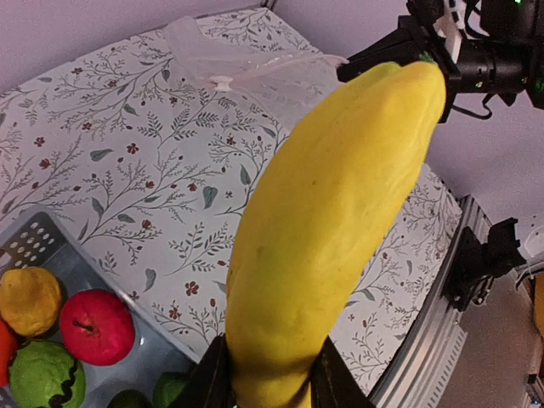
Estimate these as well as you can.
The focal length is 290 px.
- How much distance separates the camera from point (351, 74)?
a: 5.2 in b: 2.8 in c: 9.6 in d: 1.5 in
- c
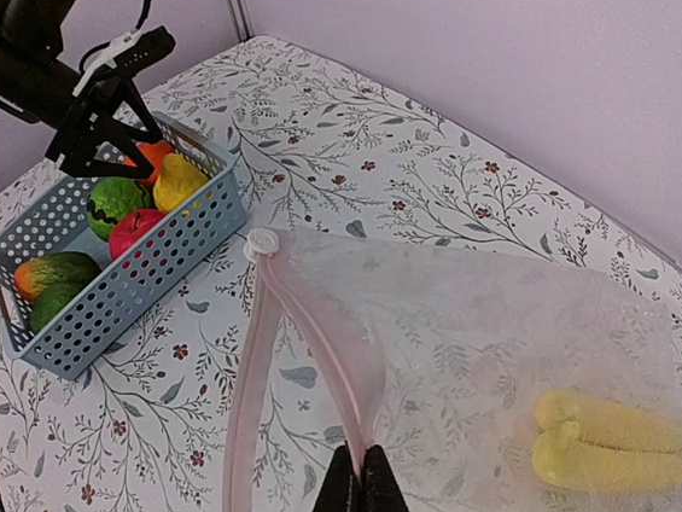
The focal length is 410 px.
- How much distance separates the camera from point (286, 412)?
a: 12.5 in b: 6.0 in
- a
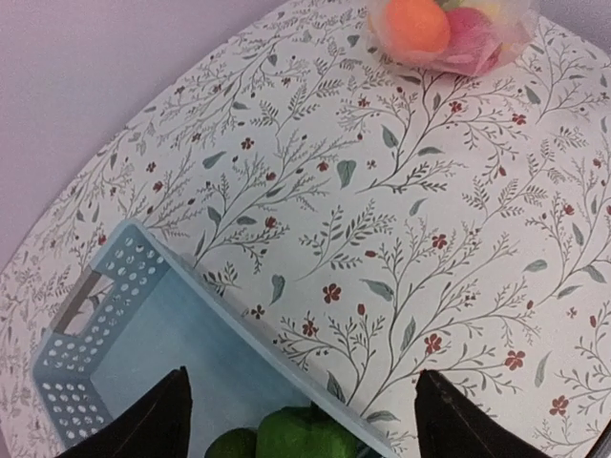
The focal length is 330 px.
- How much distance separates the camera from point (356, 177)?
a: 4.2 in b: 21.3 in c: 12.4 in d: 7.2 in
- c
